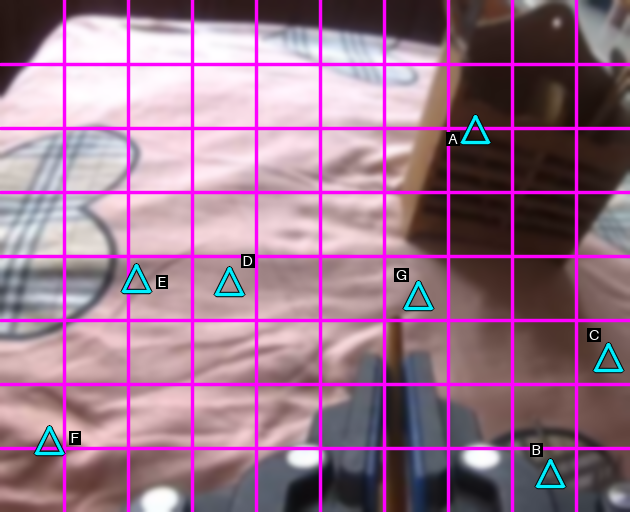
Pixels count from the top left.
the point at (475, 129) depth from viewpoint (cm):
27.3
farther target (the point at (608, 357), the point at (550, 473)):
point at (608, 357)
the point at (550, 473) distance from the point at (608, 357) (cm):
11.0
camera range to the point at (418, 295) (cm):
30.3
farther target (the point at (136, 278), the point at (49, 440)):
point at (136, 278)
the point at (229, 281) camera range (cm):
28.7
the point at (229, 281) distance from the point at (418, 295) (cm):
12.1
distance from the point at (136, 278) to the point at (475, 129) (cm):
22.7
